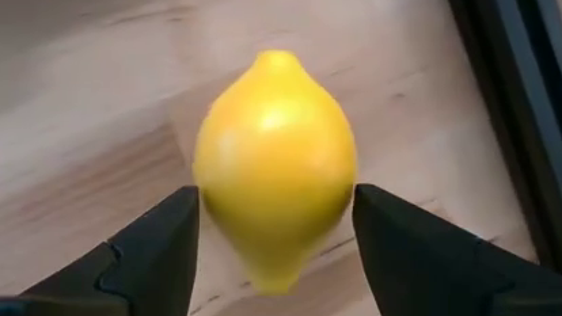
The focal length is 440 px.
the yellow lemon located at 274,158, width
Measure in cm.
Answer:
4.4cm.
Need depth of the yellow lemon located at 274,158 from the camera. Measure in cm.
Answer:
10.4cm.
